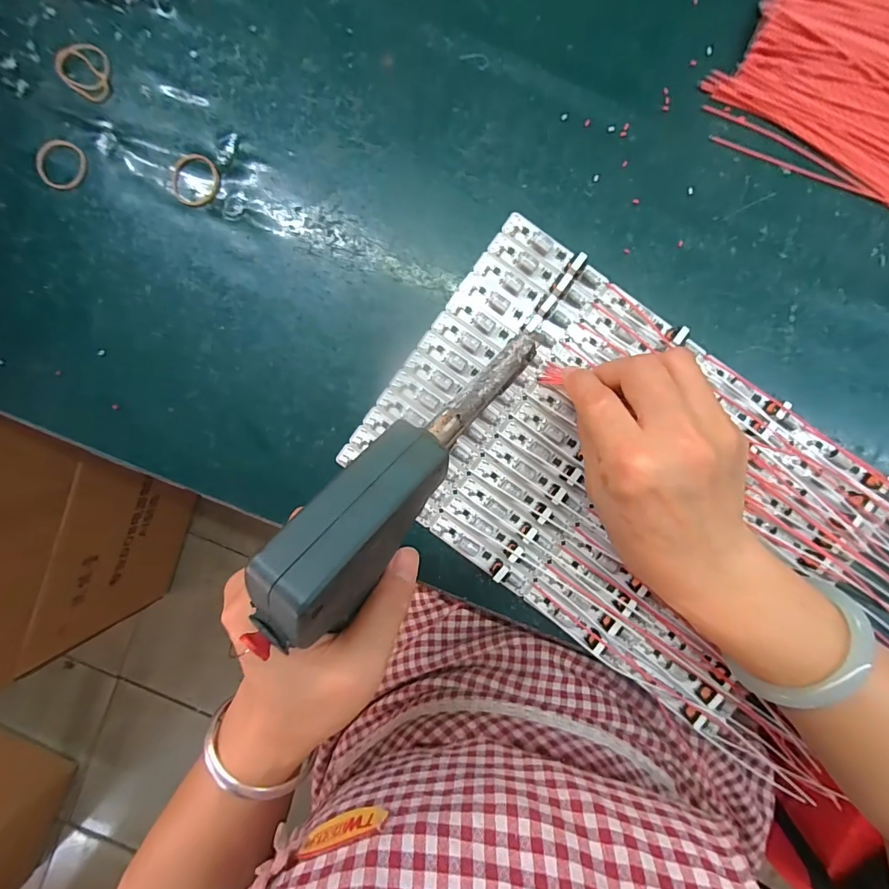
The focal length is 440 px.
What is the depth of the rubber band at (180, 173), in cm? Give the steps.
Edges: (195, 153), (195, 208)
True size: about 3.5 cm
Size in the image = 208 - 153 = 55 px
Depth = focal length * true size / size in the image = 440 * 3.5 / 55 = 28.0 cm
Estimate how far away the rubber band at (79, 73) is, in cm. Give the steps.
Edges: (87, 43), (87, 101)
True size: about 3.7 cm
Size in the image = 101 - 43 = 58 px
Depth = focal length * true size / size in the image = 440 * 3.7 / 58 = 28.1 cm
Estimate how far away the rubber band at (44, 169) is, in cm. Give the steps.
Edges: (35, 165), (87, 165)
True size: about 3.4 cm
Size in the image = 87 - 35 = 52 px
Depth = focal length * true size / size in the image = 440 * 3.4 / 52 = 28.8 cm
